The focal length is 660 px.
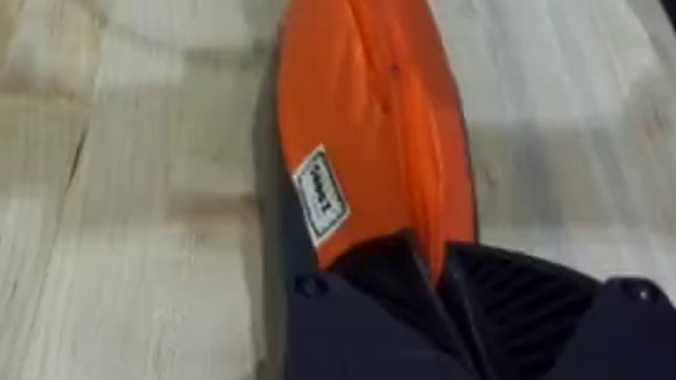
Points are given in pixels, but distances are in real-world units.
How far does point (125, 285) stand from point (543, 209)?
219 mm

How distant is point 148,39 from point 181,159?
83mm

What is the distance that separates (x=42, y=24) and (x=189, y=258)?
16.0 centimetres

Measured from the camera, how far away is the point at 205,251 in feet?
0.962

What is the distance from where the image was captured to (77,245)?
27.7 cm

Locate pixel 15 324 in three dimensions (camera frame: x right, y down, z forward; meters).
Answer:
(-0.127, 0.053, 0.252)

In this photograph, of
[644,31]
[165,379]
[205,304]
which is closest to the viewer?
[165,379]

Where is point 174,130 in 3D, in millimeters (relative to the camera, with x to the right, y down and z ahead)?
(-82, -30, 326)

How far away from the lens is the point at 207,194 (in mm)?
310

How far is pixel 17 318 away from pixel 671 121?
39.0 centimetres

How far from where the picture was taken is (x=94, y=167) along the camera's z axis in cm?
30.2

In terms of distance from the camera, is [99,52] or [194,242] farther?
[99,52]

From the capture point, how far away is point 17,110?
12.12 inches

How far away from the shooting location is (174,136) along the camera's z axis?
0.324 m

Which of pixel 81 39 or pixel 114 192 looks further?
pixel 81 39

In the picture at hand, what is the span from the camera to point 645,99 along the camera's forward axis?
1.447ft

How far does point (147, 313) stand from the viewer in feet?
0.882

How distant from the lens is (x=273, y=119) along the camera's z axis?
34.7cm

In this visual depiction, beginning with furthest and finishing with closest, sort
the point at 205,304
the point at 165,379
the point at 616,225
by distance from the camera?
the point at 616,225, the point at 205,304, the point at 165,379

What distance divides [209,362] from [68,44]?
0.617ft

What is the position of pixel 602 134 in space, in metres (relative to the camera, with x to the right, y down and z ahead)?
(0.155, -0.033, 0.410)

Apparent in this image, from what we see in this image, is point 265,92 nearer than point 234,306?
No

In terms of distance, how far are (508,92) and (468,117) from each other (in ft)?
0.129
